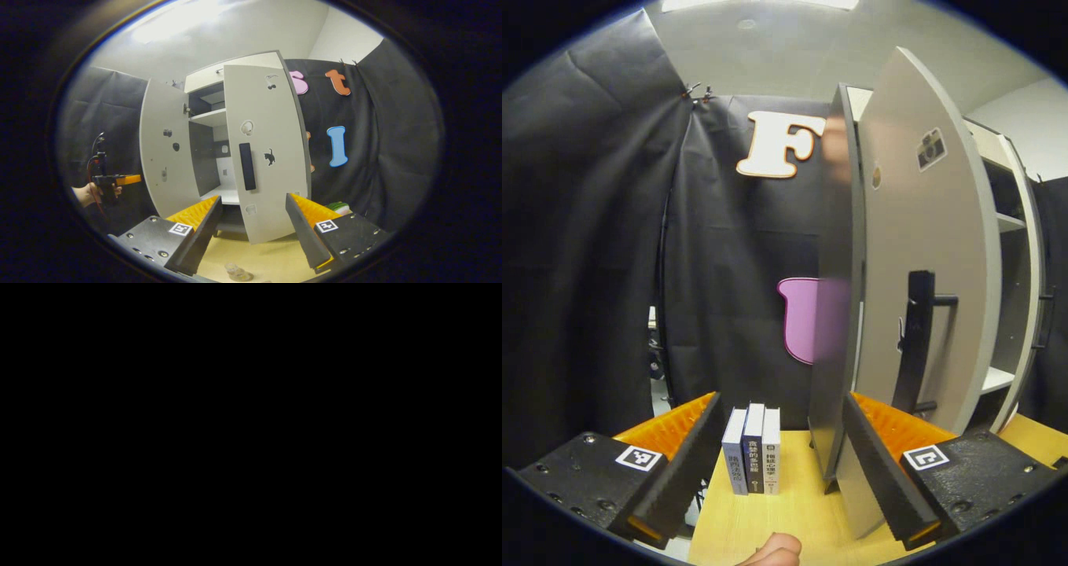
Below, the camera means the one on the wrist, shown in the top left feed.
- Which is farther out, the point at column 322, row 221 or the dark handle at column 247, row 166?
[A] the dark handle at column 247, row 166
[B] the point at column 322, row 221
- A
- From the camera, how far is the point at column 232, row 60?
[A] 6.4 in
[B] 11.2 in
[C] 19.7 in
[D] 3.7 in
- C
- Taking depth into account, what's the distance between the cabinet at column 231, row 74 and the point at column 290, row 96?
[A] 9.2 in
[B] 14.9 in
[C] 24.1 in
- A
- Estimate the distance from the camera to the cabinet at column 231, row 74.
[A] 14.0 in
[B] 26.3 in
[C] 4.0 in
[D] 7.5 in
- A
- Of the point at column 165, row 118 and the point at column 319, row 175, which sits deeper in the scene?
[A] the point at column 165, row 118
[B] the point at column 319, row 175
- B
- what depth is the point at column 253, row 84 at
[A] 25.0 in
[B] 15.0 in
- B
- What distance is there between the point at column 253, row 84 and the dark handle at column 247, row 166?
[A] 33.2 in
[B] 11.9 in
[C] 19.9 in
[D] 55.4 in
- B
